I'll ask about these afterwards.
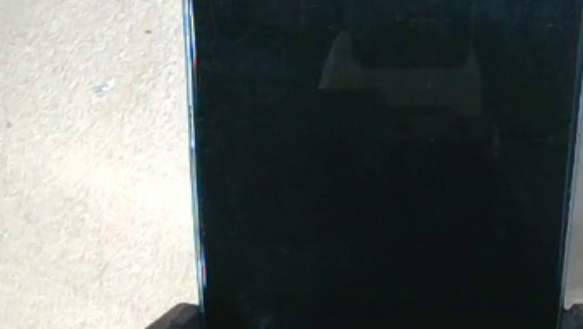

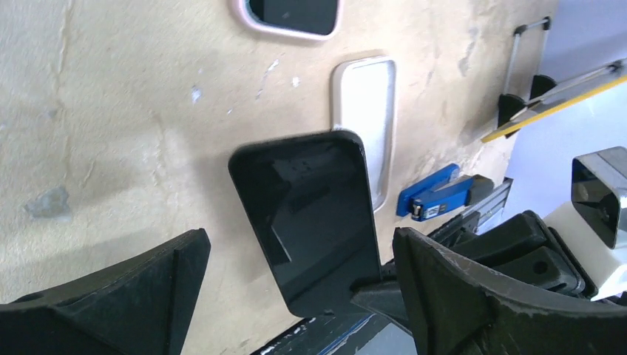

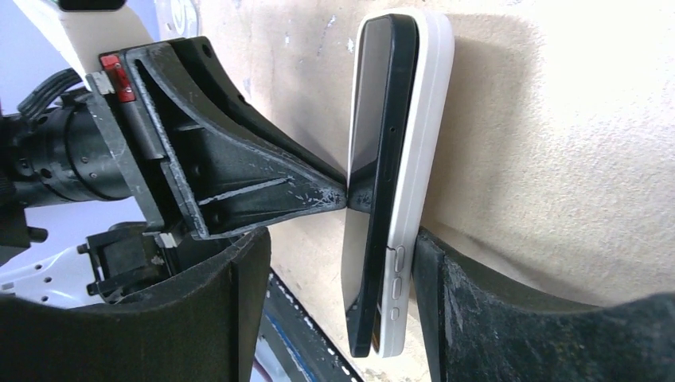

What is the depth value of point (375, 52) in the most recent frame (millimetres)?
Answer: 125
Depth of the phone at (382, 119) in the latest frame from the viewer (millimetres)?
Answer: 119
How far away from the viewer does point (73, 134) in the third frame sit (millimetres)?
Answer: 172
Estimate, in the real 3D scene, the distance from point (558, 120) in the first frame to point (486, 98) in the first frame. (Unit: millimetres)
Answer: 14
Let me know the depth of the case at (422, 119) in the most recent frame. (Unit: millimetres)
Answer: 117
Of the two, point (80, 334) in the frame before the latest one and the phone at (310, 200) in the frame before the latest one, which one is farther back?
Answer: phone at (310, 200) in the frame before the latest one
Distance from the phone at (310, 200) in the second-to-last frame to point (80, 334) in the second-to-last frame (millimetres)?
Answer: 116
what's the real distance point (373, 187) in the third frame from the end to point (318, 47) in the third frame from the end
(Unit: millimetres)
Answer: 26
